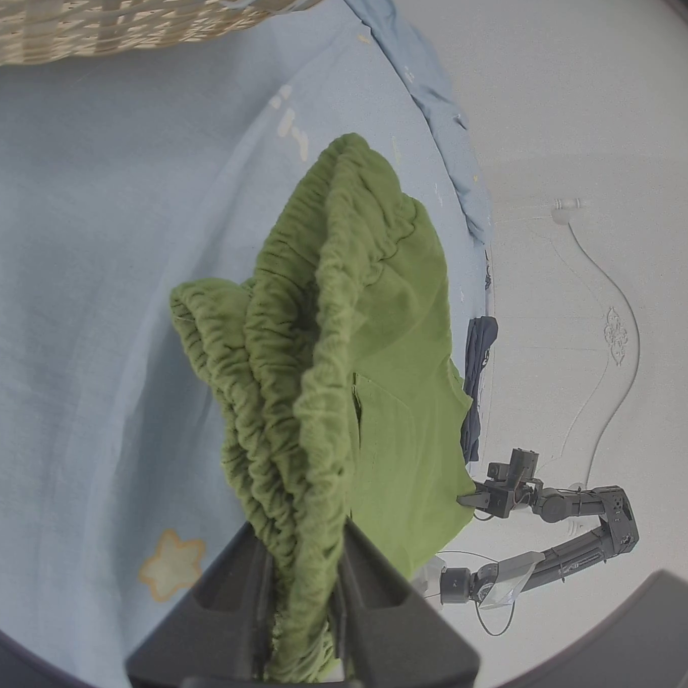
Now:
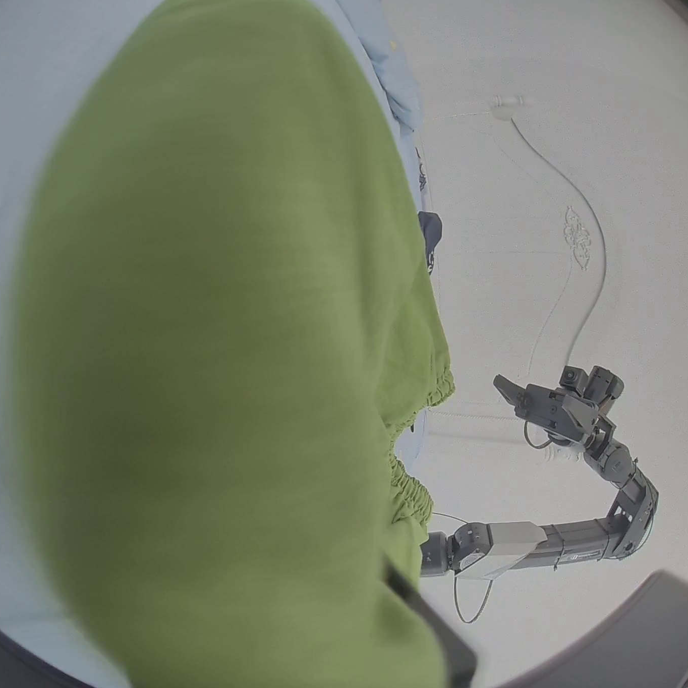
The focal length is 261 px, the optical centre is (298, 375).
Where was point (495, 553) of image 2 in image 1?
[503, 580]
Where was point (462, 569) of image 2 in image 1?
[481, 598]
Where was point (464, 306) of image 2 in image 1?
[510, 393]
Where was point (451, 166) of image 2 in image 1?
[512, 269]
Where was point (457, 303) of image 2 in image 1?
[505, 390]
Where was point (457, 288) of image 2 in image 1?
[506, 378]
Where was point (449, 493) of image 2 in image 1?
[477, 555]
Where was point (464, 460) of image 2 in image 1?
[494, 527]
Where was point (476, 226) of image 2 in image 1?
[527, 325]
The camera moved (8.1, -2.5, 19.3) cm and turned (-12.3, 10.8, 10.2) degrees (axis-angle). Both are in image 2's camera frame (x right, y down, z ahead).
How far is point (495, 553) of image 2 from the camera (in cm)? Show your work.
In image 1: (503, 580)
Lens distortion: too large to triangulate
Depth by eye: about 30.8 cm
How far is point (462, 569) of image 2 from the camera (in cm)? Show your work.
In image 1: (481, 598)
Lens distortion: too large to triangulate
Depth by eye: about 33.4 cm
